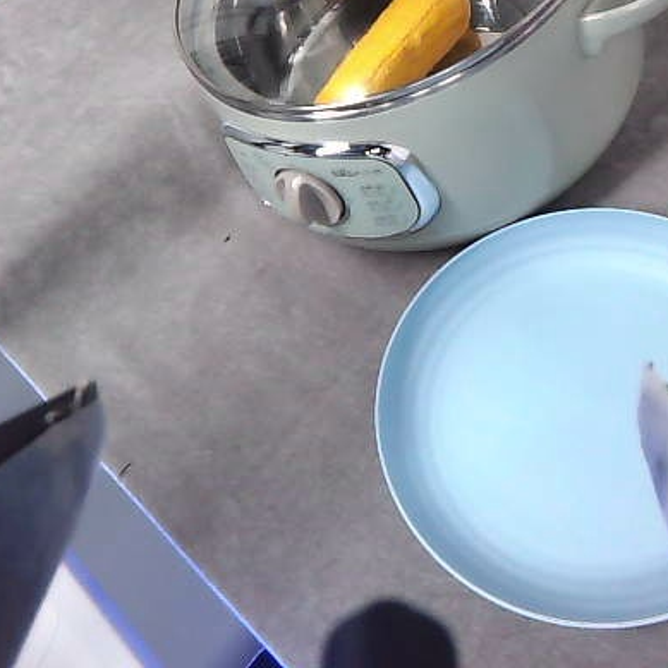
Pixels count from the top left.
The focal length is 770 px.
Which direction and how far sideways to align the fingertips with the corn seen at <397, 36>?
Right by 12 mm.
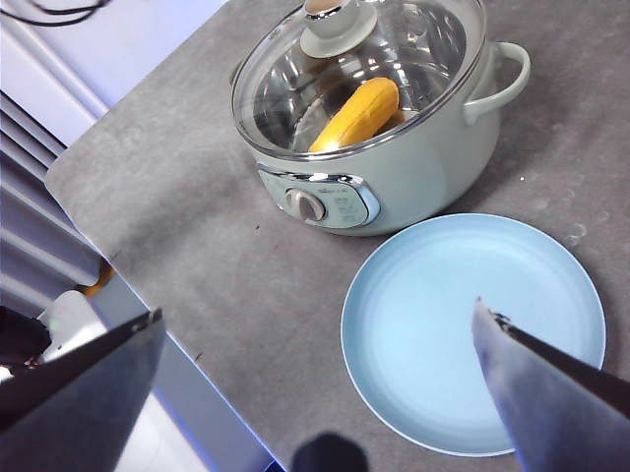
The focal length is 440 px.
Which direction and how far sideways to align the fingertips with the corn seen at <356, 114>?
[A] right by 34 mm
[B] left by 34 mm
A
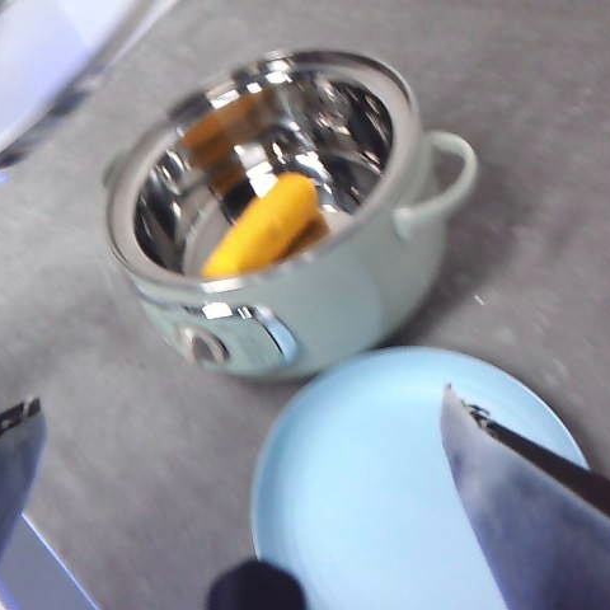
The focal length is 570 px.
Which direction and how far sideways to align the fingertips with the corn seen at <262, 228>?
Right by 12 mm.
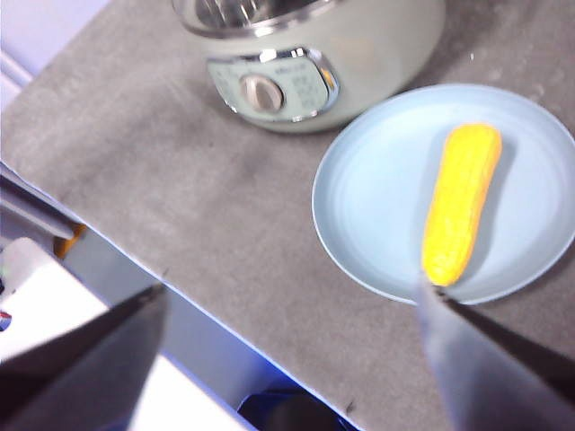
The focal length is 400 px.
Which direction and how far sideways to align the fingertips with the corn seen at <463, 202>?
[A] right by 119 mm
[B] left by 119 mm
A
